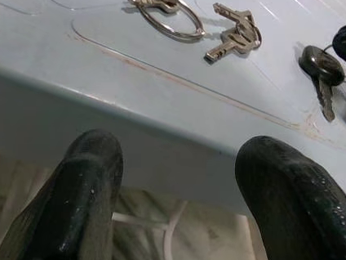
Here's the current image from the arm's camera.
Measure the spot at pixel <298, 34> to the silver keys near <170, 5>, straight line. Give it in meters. 0.147 meters
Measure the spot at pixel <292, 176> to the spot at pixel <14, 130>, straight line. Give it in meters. 0.097 meters
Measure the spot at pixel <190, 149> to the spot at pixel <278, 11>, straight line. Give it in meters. 0.230 meters
